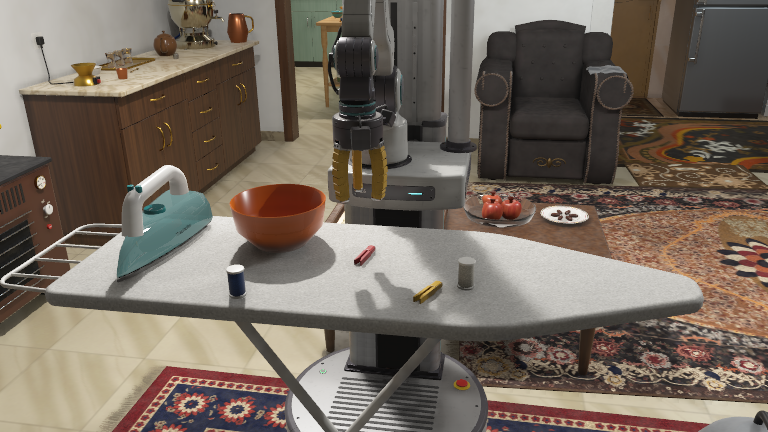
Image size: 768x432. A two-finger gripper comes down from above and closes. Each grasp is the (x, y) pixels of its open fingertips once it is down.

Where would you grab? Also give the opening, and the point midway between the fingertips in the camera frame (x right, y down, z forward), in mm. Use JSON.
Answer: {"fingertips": [[222, 287], [251, 283]], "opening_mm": 48, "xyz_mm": [-246, 116, 1092]}

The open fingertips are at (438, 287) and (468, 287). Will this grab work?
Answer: No

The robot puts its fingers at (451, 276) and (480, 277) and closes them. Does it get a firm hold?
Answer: Yes

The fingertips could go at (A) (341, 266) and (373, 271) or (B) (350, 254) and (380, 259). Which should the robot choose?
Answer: B

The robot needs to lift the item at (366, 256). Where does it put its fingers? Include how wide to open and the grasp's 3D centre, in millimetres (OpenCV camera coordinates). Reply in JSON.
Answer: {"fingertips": [[353, 254], [377, 259]], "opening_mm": 52, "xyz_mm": [-35, 77, 1226]}

